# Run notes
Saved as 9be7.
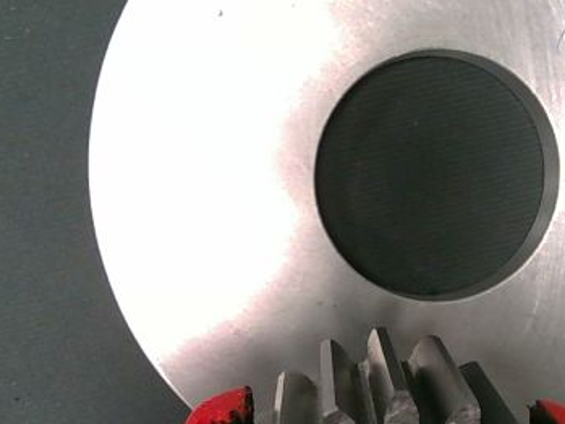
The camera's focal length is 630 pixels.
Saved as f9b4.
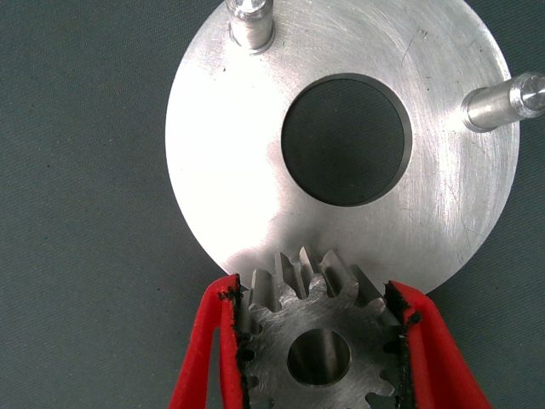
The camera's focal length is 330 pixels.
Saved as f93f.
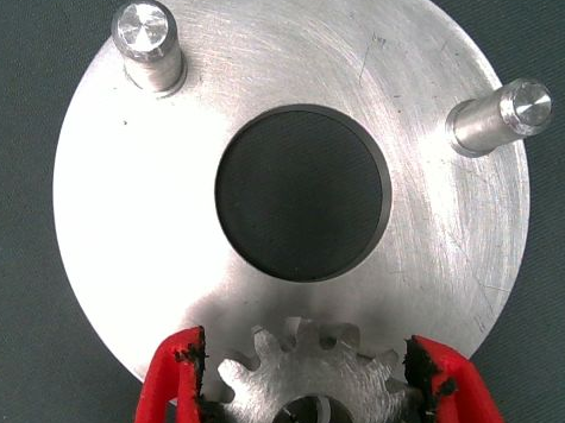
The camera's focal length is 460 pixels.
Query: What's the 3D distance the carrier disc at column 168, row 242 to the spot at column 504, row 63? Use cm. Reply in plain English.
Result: From the carrier disc at column 168, row 242 to the spot at column 504, row 63 it is 11.8 cm.
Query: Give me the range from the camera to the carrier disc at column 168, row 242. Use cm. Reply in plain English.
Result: Along the camera's viewing axis, the carrier disc at column 168, row 242 is 12.1 cm out.
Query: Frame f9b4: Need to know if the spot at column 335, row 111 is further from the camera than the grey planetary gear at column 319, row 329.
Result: yes
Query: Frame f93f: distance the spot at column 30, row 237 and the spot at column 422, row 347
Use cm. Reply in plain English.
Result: The estimated distance from the spot at column 422, row 347 to the spot at column 30, row 237 is 10.3 cm.
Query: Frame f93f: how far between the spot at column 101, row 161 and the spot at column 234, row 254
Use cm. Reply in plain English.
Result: In the real scene, the spot at column 101, row 161 and the spot at column 234, row 254 are separated by 4.3 cm, point to point.
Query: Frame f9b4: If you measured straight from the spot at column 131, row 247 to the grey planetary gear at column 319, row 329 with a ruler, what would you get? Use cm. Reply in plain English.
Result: The vector from the spot at column 131, row 247 to the grey planetary gear at column 319, row 329 has a length of 8.4 cm.
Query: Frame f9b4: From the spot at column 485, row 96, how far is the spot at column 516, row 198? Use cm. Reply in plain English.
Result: A string stretched from the spot at column 485, row 96 to the spot at column 516, row 198 would measure 5.0 cm.
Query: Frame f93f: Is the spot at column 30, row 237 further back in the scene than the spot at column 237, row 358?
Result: yes
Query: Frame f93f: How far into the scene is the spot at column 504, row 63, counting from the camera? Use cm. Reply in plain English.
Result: From the lens, the spot at column 504, row 63 is about 15.1 cm away.
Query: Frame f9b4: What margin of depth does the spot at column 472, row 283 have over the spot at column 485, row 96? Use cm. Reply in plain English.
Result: The depth of the spot at column 472, row 283 minus the depth of the spot at column 485, row 96 comes out to 2.6 cm.
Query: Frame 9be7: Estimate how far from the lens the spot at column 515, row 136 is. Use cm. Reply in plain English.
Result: The spot at column 515, row 136 appears at a camera distance of 13.0 cm.
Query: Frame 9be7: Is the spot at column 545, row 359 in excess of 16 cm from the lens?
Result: no
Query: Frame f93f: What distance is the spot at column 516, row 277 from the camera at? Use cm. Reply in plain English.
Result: The camera is separated from the spot at column 516, row 277 by 14.8 cm.
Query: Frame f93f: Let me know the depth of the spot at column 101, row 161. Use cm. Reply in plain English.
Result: The z-distance from the camera to the spot at column 101, row 161 is 12.0 cm.
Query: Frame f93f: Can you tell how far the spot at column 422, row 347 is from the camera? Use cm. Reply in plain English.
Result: Relative to the camera, the spot at column 422, row 347 sits at a depth of 8.8 cm.
